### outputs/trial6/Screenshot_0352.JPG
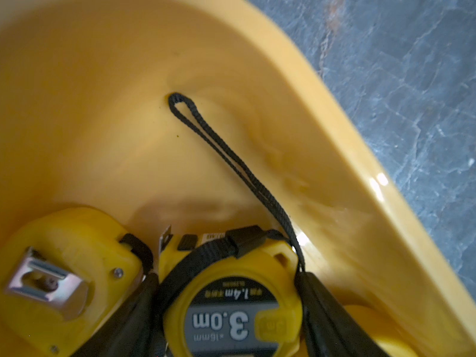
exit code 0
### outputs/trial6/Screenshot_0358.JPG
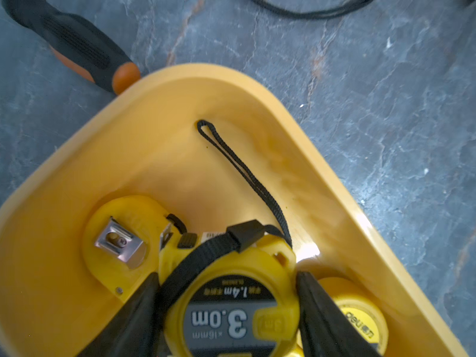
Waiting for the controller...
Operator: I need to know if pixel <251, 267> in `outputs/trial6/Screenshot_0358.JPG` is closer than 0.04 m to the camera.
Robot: nope
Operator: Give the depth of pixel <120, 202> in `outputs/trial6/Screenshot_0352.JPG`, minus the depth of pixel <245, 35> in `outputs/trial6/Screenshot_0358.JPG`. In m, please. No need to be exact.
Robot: -0.04
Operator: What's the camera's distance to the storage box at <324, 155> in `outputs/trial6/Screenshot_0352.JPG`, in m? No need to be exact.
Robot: 0.05
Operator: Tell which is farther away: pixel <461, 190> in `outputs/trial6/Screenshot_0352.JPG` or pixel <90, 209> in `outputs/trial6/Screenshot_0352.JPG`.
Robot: pixel <461, 190> in `outputs/trial6/Screenshot_0352.JPG`
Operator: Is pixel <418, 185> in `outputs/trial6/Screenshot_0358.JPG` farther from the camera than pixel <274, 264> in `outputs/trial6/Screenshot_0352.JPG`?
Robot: yep
